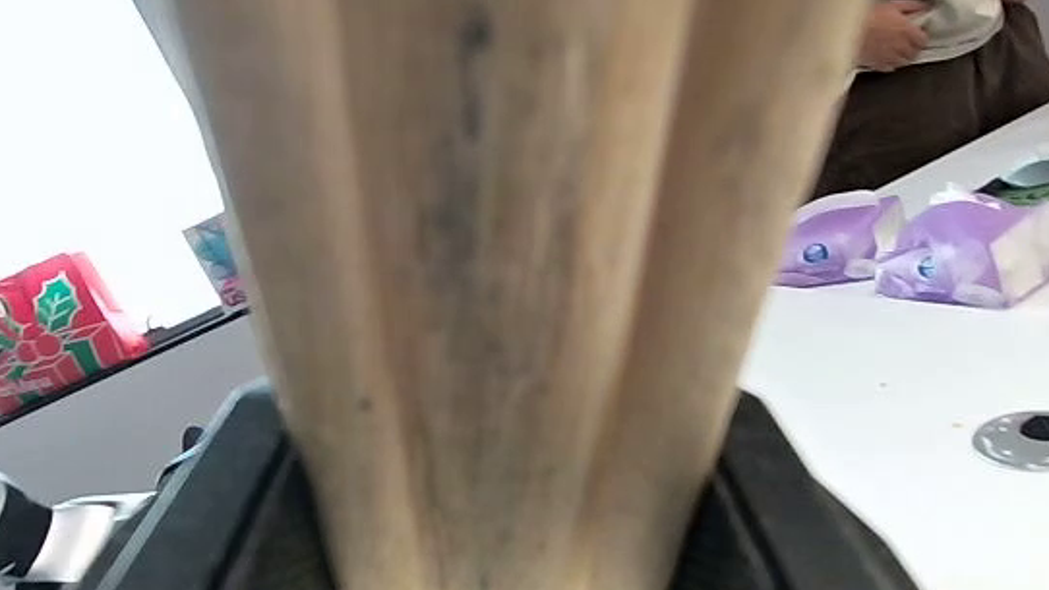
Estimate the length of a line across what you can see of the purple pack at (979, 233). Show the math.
Actual size ~ 9.0 cm
Edges: (972, 304), (983, 196)
Size in pixels = sqrt((983 - 972)**2 + (304 - 196)**2) = 109 px
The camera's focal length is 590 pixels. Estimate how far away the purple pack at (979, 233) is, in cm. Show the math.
Distance from the camera = focal length * actual size / size in pixels = 590 * 9.0 / 109 = 48.7 cm
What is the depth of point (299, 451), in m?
0.066
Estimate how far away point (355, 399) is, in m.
0.059
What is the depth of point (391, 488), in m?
0.065
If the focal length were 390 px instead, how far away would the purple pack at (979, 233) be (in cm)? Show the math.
Distance from the camera = focal length * actual size / size in pixels = 390 * 9.0 / 109 = 32.2 cm
